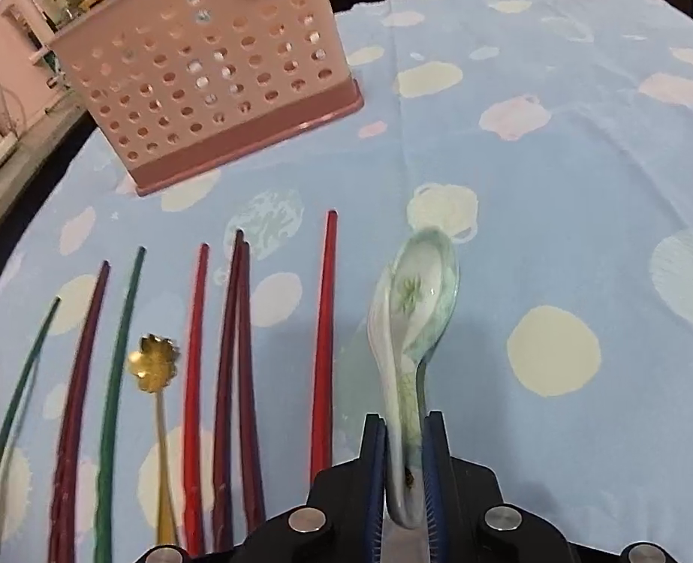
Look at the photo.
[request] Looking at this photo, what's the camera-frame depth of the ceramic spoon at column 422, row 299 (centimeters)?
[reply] 14.9 centimeters
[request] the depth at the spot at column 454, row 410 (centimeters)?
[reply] 15.2 centimeters
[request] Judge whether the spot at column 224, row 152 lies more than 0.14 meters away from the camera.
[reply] Yes
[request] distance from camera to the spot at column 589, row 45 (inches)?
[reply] 11.2 inches
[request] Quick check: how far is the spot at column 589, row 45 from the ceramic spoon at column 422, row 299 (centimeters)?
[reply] 27.6 centimeters
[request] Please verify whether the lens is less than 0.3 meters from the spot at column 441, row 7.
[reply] No
